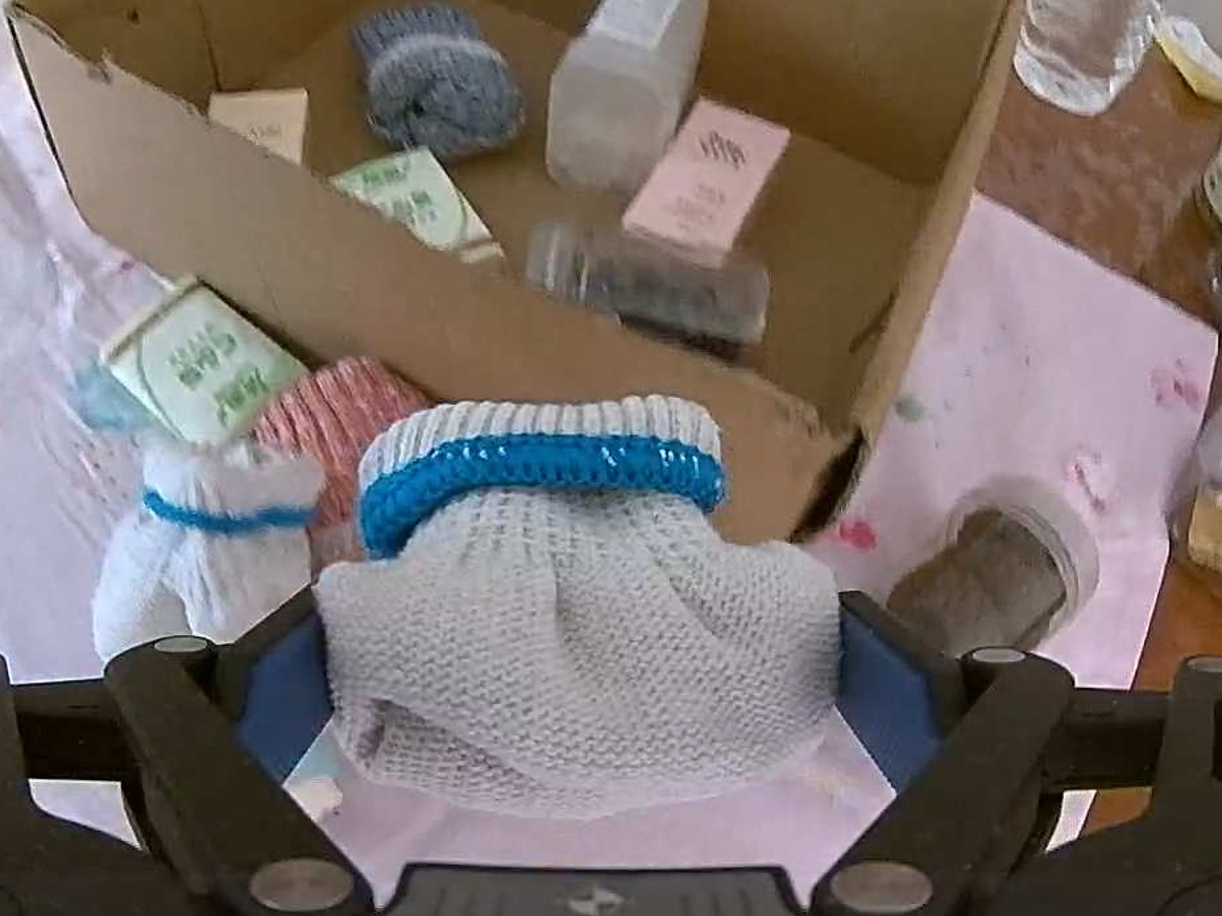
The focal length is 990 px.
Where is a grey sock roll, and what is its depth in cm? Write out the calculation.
Location: (436, 85)
Edges: (365, 99), (507, 63)
Size in pixels = √((507 − 365)² + (99 − 63)²) = 146 px
True size ≈ 5.6 cm
Depth = focal length × true size / size in pixels = 990 × 5.6 / 146 = 38.0 cm
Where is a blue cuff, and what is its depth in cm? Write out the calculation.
Location: (542, 471)
Edges: (358, 506), (713, 455)
Size in pixels = √((713 − 358)² + (506 − 455)²) = 359 px
True size ≈ 5.2 cm
Depth = focal length × true size / size in pixels = 990 × 5.2 / 359 = 14.3 cm
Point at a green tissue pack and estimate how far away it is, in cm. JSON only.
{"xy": [206, 374], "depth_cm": 29.3}
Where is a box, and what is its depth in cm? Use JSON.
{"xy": [944, 91], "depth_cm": 36.0}
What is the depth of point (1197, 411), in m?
0.354
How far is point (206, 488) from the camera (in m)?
0.211
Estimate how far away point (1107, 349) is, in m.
0.366
